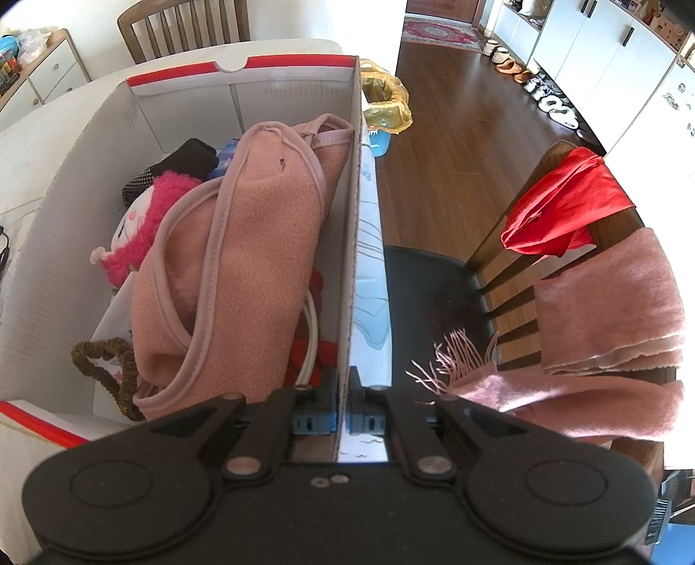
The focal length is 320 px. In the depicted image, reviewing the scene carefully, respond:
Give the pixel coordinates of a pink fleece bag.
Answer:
(243, 260)

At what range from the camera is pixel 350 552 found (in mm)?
39

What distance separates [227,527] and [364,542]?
2.3 cm

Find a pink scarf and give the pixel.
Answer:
(608, 304)

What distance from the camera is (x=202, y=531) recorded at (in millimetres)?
39

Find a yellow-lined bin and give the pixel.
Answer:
[387,100]

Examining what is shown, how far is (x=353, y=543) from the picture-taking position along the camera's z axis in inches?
1.59

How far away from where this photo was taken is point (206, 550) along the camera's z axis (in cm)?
3.6

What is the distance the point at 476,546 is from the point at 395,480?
0.022 m

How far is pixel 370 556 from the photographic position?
38 millimetres

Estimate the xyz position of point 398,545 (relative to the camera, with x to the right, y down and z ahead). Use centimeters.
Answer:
(0.7, 3.8, 4.0)

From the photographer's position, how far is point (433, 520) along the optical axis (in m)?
0.045

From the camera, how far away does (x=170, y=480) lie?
1.96 inches

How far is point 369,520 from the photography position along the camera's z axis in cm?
4.6

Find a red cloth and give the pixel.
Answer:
(560,204)

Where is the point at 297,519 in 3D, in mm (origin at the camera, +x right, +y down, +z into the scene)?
(-10, 37, 45)
